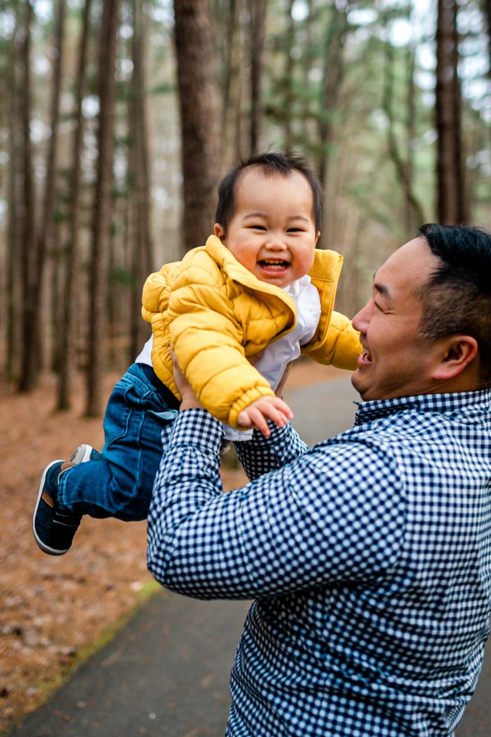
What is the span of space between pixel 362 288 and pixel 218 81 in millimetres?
31202

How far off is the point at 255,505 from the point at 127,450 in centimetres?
96

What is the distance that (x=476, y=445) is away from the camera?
150 centimetres

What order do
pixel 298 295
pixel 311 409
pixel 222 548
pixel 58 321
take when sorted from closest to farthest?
pixel 222 548 < pixel 298 295 < pixel 311 409 < pixel 58 321

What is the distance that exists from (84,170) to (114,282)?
454 centimetres

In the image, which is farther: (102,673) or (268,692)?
(102,673)

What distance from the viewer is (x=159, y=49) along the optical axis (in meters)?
23.6

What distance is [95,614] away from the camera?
5066 mm

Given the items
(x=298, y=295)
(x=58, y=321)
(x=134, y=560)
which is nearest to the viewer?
(x=298, y=295)

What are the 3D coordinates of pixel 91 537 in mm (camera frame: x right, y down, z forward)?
(-1611, 1769, 6767)

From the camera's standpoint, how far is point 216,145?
6.87 metres

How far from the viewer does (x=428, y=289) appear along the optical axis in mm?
1586

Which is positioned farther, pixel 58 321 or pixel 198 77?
pixel 58 321

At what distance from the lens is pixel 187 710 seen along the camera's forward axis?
150 inches

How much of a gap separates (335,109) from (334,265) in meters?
22.5

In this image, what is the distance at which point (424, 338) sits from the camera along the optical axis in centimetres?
159

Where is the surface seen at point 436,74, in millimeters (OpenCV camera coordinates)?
(3269, -5036, 10761)

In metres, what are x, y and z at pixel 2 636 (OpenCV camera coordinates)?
(-1.72, 1.89, 4.61)

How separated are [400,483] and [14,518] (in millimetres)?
6887

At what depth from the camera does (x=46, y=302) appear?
40.3 metres

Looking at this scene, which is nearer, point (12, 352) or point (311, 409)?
point (311, 409)

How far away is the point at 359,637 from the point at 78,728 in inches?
111

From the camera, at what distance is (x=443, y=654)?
58.4 inches
